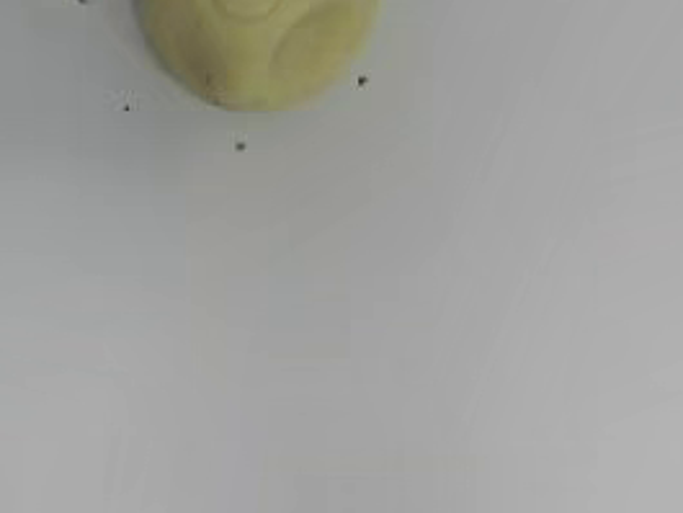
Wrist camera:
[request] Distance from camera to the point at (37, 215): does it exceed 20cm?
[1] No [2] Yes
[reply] 2
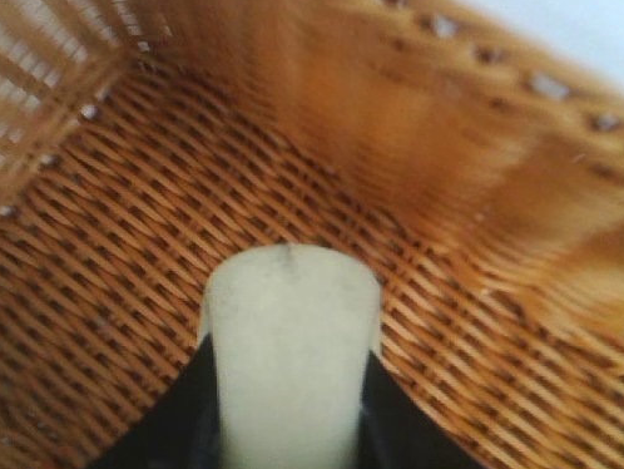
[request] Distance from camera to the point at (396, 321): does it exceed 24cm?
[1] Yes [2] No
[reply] 2
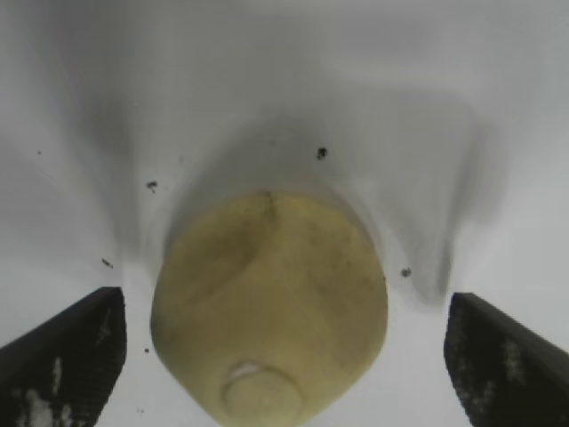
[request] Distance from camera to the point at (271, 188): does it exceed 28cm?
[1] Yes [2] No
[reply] 2
